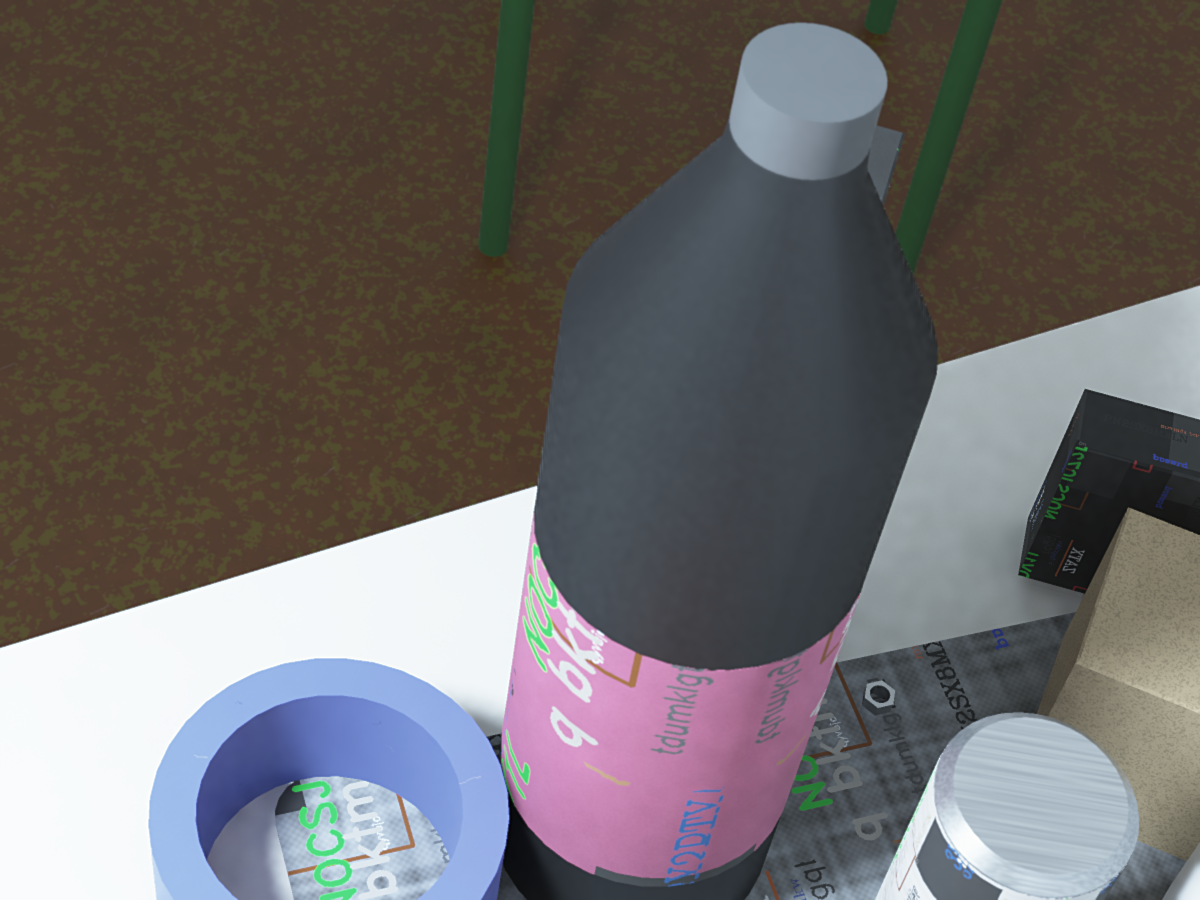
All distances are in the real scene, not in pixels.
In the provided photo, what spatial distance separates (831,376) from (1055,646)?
305mm

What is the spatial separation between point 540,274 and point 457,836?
1.384 m

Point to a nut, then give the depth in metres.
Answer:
[882, 691], 0.717 metres

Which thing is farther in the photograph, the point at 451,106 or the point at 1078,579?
the point at 451,106

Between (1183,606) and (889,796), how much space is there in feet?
0.368

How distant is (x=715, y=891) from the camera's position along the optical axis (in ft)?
2.085

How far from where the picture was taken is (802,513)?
48.4cm

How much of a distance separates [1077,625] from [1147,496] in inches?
1.97

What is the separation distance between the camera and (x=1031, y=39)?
2.288 m

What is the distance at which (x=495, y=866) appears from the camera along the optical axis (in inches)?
24.04

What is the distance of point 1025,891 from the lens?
531 millimetres

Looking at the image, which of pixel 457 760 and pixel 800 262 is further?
pixel 457 760

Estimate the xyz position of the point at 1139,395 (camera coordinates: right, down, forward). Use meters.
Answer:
(0.205, -0.021, 0.817)

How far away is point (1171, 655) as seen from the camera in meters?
0.648

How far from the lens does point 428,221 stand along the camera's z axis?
2.024 metres

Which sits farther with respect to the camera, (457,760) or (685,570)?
(457,760)

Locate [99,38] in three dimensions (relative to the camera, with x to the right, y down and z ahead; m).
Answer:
(-0.495, -0.407, 2.131)

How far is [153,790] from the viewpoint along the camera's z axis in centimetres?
61.4
